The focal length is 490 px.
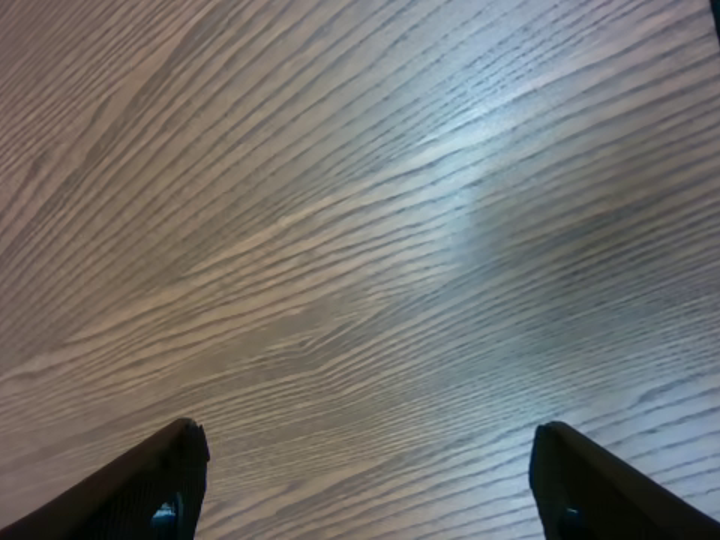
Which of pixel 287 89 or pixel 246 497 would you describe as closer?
pixel 287 89

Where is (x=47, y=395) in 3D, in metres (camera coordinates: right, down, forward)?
(-0.260, 0.104, 0.406)

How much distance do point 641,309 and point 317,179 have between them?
182 millimetres

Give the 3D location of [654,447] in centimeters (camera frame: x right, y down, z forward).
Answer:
(15.5, 9.4, 25.2)

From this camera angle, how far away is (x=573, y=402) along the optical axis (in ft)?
0.854

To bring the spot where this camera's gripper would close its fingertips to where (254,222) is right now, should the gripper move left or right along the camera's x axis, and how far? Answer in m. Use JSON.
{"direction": "left", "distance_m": 0.065}

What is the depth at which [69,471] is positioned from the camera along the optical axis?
0.424 metres

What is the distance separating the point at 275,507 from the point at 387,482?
9.6 centimetres

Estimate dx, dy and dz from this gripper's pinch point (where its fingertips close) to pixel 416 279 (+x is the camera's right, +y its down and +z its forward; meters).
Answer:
(0.030, -0.029, 0.177)

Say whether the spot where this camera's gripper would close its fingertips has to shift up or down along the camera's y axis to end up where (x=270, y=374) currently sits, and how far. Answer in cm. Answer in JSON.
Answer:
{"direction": "down", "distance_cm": 3.4}

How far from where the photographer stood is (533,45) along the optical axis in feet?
0.729

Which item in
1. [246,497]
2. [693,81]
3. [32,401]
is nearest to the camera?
[693,81]

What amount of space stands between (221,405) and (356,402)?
0.104 metres

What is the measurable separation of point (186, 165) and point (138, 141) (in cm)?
3.8

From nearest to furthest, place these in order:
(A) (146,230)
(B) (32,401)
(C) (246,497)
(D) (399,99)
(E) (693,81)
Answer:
(E) (693,81) < (D) (399,99) < (A) (146,230) < (C) (246,497) < (B) (32,401)

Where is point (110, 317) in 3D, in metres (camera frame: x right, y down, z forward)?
(-0.182, 0.035, 0.358)

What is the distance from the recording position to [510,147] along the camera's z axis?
237 millimetres

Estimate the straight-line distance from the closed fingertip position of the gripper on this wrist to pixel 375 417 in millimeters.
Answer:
218

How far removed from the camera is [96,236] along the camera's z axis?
0.341 m

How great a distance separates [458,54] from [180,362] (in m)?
0.268

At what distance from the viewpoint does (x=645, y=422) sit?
250 millimetres

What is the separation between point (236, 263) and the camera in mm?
309

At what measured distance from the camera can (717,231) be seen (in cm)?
21.7

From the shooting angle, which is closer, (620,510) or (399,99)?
(620,510)

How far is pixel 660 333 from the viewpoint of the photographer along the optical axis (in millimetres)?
237

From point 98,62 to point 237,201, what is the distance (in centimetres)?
12.5

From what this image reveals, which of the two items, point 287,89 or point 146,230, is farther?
point 146,230
